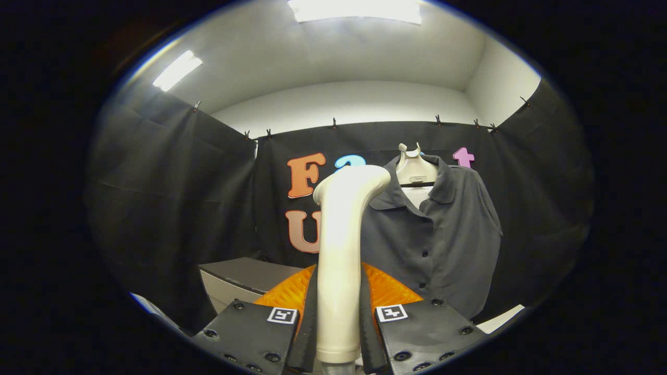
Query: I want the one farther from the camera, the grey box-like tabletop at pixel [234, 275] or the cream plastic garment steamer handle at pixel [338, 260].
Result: The grey box-like tabletop.
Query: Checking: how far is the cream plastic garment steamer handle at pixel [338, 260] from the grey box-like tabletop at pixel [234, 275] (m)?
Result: Around 0.657m.
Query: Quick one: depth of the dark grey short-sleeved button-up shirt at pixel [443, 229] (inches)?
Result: Around 14.2in.
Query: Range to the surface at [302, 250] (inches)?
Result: Around 42.0in.
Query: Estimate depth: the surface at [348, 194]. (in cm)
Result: Around 14.4cm.
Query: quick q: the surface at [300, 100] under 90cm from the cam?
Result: No.
